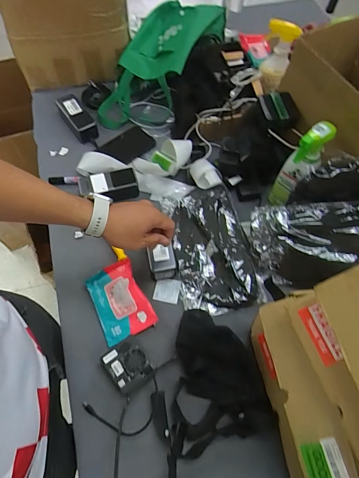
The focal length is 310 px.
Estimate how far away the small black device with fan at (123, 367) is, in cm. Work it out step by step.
Edges: (114, 347), (140, 386)
Physical size ~ 8.2 cm
Apparent size = sqrt((140 - 114)**2 + (386 - 347)**2) = 47 px
Distance from the camera = focal length * physical size / apparent size = 310 * 8.2 / 47 = 54.1 cm
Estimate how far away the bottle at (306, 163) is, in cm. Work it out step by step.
Edges: (329, 122), (273, 204)
Physical size ~ 20.4 cm
Apparent size = sqrt((329 - 273)**2 + (204 - 122)**2) = 99 px
Distance from the camera = focal length * physical size / apparent size = 310 * 20.4 / 99 = 63.9 cm
